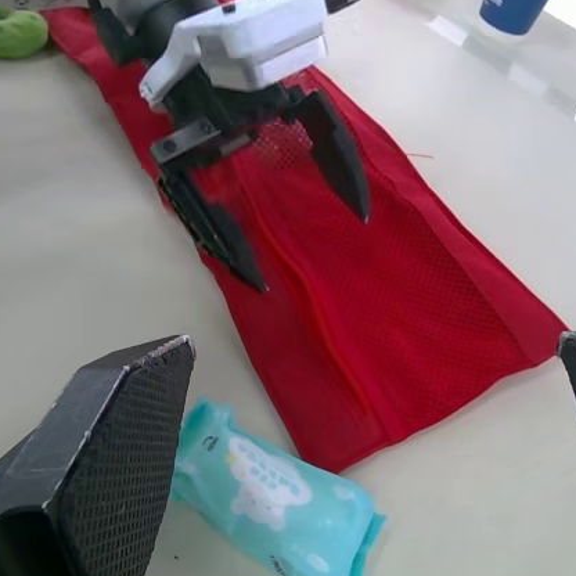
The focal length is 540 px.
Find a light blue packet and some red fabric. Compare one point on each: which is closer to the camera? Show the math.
Light blue packet: pixel (301, 518), depth ~ 21.2 cm
Red fabric: pixel (391, 317), depth ~ 30.1 cm
Compare the depths: 21.2 < 30.1
Closer to the camera: light blue packet
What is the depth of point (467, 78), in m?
0.509
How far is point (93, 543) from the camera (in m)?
0.063
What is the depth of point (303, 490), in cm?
21.8
